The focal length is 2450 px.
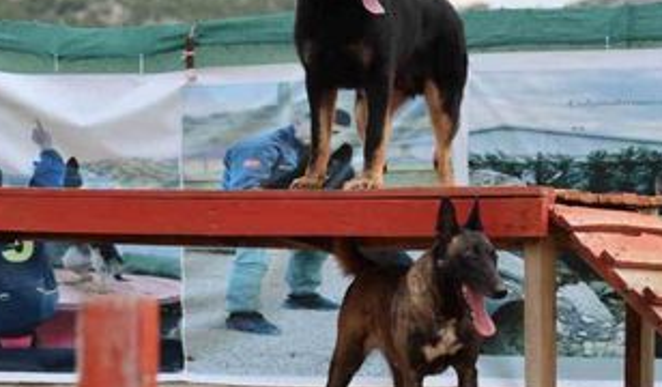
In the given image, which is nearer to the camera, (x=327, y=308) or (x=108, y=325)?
(x=108, y=325)

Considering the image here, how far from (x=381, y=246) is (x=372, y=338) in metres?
0.64

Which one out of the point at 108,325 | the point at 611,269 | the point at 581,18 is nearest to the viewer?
the point at 108,325

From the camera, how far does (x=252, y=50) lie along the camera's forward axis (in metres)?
12.7

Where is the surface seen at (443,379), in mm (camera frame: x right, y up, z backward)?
(570, -940, -12455)

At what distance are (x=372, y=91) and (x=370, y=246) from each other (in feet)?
3.22

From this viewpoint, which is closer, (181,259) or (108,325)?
(108,325)

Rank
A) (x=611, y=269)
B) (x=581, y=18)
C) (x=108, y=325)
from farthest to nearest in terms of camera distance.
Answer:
1. (x=581, y=18)
2. (x=611, y=269)
3. (x=108, y=325)

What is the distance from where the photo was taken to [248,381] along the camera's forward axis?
1257 cm

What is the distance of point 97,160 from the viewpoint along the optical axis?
506 inches

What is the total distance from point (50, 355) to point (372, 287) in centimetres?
370

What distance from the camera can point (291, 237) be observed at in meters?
9.49

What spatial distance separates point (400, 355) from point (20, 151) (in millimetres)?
4197

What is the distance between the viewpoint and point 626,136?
12.2 metres

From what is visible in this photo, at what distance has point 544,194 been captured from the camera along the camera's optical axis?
8861 mm

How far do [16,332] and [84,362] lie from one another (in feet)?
30.0

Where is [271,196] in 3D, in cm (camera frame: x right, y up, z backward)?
(-22, -1, -925)

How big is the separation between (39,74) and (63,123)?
0.30 meters

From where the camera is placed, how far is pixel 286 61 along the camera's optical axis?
1262 cm

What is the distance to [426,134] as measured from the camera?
481 inches

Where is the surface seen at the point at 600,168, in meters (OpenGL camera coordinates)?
(1.34, 0.12, -12.24)

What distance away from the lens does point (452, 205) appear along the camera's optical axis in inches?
347

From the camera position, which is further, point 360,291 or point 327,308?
point 327,308
